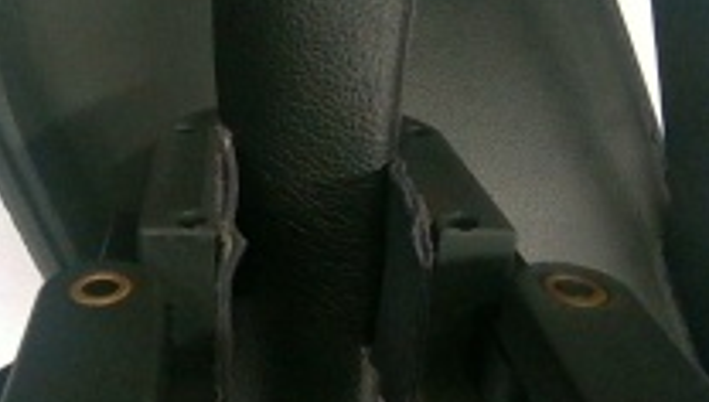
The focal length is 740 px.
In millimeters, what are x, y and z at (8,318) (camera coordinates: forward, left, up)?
(314, 154, -53)

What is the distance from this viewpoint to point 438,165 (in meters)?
0.097

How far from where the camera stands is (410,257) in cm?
8.8

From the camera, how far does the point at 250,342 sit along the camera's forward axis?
4.06 inches

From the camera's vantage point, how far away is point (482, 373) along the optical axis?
8.7cm

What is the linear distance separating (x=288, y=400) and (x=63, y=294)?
0.044m

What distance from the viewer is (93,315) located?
6.8cm

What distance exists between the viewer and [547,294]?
7.9 cm

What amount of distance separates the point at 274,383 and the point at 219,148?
0.114 ft

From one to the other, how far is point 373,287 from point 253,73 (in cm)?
3.2

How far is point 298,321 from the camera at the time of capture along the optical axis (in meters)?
0.101

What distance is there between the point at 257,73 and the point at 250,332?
0.036m

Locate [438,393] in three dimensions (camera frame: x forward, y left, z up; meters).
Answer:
(0.088, -0.009, -0.022)

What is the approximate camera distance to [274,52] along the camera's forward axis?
0.094m

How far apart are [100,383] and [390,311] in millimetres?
43

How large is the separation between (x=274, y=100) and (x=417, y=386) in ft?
0.127

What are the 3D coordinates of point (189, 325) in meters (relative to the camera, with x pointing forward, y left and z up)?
(0.080, 0.018, -0.014)

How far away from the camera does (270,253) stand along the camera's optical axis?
0.099m
